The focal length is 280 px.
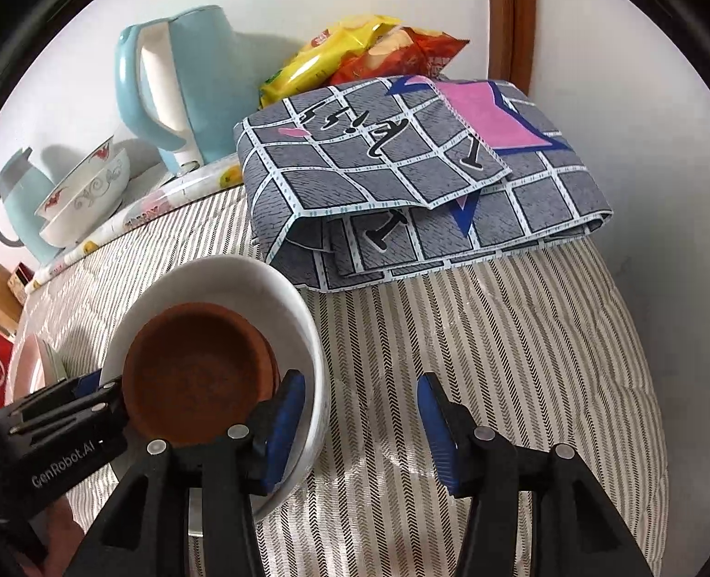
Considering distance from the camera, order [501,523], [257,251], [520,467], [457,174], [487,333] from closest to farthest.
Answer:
[501,523]
[520,467]
[487,333]
[457,174]
[257,251]

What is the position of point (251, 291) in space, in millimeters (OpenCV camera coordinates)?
(-47, 1, 123)

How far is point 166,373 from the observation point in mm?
109

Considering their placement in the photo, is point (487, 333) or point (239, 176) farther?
point (239, 176)

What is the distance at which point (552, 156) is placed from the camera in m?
0.16

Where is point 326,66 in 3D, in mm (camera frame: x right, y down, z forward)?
(-33, -241, 236)

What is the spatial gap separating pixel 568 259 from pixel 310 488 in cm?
22.3

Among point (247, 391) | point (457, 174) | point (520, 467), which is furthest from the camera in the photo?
point (457, 174)

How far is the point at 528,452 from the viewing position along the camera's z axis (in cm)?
6.3

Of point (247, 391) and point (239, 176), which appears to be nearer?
point (247, 391)

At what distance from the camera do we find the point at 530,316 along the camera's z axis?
0.15 meters

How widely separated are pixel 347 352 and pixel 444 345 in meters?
0.05

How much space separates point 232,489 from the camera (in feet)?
0.16

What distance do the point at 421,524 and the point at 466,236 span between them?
0.555 ft

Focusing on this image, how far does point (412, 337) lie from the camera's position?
0.15 m

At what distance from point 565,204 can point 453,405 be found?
0.16 meters

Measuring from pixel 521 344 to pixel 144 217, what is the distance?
364 millimetres

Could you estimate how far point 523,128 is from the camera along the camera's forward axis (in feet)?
0.56

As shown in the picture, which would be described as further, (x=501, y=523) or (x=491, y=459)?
(x=491, y=459)

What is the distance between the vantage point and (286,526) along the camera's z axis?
10.2 cm

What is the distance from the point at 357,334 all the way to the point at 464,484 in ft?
0.34

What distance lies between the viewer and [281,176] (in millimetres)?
137

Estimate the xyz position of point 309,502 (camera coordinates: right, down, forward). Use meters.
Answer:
(-0.024, 0.106, 0.110)
